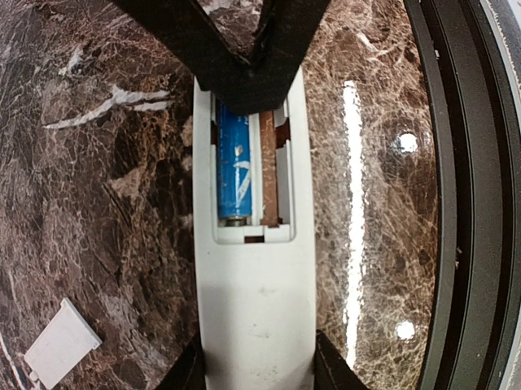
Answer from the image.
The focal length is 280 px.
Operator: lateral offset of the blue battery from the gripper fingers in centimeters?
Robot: left by 0.8 cm
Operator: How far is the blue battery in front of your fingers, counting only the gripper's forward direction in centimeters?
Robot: 1.5 cm
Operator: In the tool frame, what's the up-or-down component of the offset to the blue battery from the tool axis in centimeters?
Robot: up by 5.9 cm
